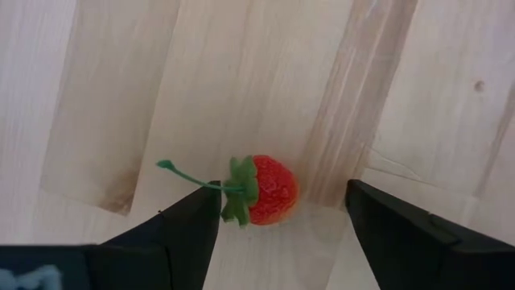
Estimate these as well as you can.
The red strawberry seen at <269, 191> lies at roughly 9 cm from the camera.
